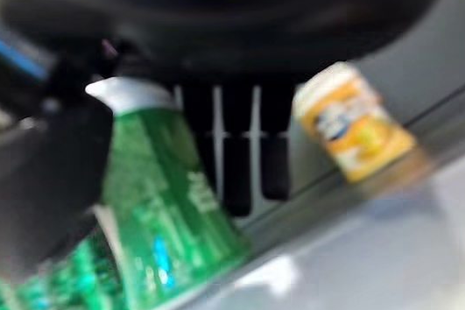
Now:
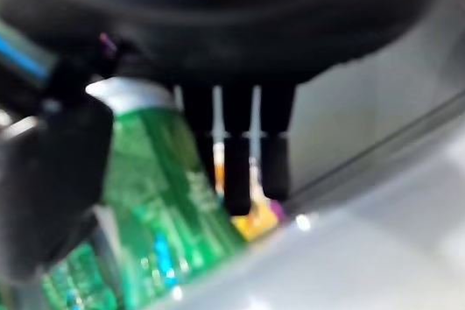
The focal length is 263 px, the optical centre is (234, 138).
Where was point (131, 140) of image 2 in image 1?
moved
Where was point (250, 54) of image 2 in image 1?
on the gripper
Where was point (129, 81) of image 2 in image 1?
moved
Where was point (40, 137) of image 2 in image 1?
on the gripper
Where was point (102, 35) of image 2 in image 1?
on the gripper
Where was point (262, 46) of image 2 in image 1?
on the gripper
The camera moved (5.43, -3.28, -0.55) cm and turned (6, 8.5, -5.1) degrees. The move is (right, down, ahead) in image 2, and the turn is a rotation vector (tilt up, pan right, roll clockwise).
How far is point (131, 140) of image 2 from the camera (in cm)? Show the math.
In image 1: it moved, so can't triangulate
Depth by eye: about 7.5 cm
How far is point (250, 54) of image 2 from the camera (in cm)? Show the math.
In image 1: it moves with the camera, so can't triangulate
Depth by eye: about 5.8 cm
